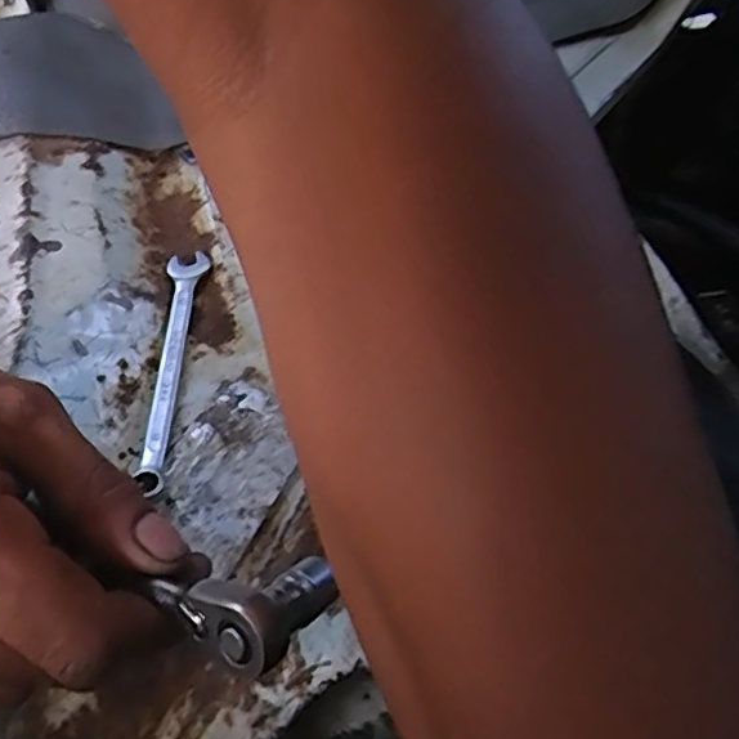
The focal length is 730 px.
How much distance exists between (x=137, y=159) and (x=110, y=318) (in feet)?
0.441

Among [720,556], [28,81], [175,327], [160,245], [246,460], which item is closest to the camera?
[720,556]

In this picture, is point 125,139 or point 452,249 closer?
point 452,249

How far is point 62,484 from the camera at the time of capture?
206 millimetres

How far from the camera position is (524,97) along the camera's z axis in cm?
13.6

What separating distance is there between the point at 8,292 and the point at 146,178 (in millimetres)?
130

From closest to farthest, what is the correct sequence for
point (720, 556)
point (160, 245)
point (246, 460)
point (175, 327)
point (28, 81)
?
point (720, 556)
point (246, 460)
point (175, 327)
point (160, 245)
point (28, 81)

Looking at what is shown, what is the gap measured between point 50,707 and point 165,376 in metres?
0.132

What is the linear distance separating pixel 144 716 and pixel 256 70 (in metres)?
0.222

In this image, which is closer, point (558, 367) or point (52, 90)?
point (558, 367)

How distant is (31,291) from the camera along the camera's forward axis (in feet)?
1.027

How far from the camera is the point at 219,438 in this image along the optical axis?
12.42 inches

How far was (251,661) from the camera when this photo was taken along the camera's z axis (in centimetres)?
18.2

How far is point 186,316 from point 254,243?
198mm

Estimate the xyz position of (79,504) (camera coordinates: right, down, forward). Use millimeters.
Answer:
(-82, 38, 206)

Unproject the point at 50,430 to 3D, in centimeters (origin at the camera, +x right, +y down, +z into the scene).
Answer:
(-9.5, 1.9, 21.3)

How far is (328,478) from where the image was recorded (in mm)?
147

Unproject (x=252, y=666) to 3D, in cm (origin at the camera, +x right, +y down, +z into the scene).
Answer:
(-2.8, 6.9, 18.3)

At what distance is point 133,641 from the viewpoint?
7.65 inches

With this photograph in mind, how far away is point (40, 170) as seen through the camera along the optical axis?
36.6cm

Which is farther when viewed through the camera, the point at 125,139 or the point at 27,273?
the point at 125,139

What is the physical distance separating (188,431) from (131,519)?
11.0cm

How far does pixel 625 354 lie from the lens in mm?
136
